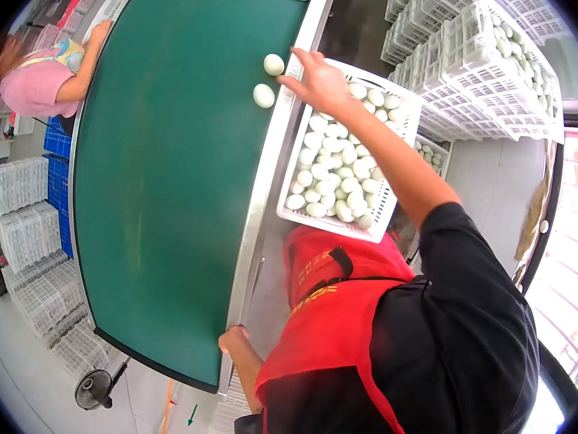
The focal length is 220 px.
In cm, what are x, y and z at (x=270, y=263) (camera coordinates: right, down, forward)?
(-13.3, 32.3, 153.4)

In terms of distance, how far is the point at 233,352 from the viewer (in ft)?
1.620

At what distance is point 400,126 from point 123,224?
0.932 metres

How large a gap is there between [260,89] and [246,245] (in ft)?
1.181

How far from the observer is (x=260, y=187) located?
0.492m

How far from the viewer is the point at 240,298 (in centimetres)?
57.0

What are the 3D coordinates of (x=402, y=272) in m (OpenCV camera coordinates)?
(0.246, 0.119, 0.423)

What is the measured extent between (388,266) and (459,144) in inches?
40.92

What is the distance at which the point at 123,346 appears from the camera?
661 millimetres

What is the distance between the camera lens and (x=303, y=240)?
680 millimetres

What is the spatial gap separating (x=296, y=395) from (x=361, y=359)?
0.284 feet

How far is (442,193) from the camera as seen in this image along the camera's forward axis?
0.982ft

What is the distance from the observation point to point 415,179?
0.317 m

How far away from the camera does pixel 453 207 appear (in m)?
0.266

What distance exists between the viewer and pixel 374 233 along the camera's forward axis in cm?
62.7

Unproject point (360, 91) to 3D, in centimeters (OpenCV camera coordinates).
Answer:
(21.6, -38.2, 57.1)
